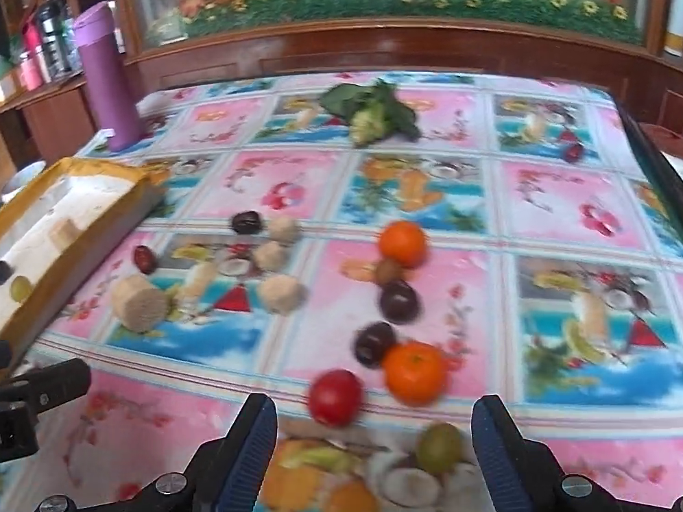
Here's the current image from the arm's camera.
Between the purple flask at <107, 84> and the green fruit at <439, 452>, the object deeper in the scene is the purple flask.
A gripper closing on the green fruit at <439, 452> needs an opening of about 2.3 cm.
The 3D distance between the purple flask at <107, 84> and the green fruit at <439, 452> comes to 59.3 cm.
